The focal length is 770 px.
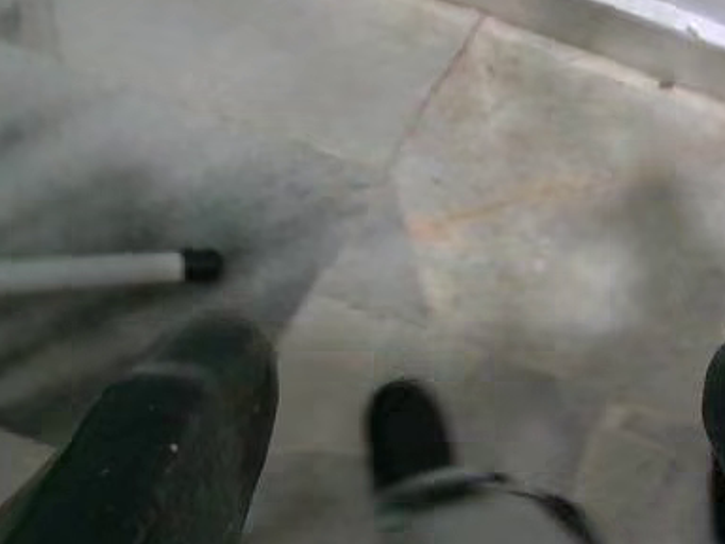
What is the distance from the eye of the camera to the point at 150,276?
0.653 m

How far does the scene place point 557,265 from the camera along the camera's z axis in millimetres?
656

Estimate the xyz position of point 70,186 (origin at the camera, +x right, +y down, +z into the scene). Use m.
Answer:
(-0.254, -0.075, 0.702)

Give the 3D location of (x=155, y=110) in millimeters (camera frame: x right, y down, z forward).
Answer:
(-180, -142, 700)

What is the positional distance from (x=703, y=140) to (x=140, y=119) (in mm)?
501

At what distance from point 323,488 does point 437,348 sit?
0.153 metres

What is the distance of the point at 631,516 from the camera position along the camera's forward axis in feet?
2.059

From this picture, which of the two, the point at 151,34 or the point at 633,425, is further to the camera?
the point at 151,34

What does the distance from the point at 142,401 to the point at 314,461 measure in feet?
1.969

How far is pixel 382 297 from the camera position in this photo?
664mm

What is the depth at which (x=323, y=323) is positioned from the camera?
2.185 feet

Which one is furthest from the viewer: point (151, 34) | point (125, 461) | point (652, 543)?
point (151, 34)

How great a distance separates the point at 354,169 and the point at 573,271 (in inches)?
8.33

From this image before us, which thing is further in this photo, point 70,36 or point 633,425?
point 70,36

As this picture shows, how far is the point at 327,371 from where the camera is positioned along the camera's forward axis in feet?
2.171

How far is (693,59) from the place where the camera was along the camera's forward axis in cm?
62.2

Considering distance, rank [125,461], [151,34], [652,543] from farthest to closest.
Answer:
[151,34] → [652,543] → [125,461]

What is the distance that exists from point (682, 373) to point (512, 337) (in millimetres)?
152

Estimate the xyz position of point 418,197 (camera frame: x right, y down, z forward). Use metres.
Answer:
(0.050, -0.065, 0.671)

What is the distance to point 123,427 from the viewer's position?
0.070 meters

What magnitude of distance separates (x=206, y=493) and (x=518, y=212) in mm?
613

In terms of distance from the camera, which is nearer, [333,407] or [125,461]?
[125,461]

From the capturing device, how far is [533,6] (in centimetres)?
64.5
